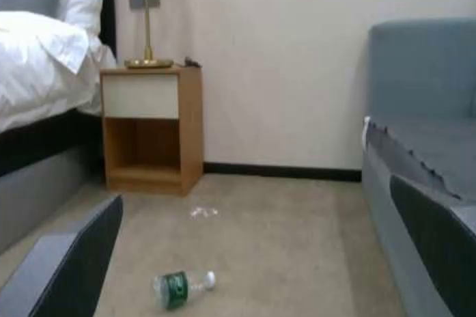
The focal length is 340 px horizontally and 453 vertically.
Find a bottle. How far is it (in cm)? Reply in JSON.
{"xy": [175, 289], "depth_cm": 85.1}
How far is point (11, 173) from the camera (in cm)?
116.3
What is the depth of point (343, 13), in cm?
157.0
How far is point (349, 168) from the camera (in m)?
1.687
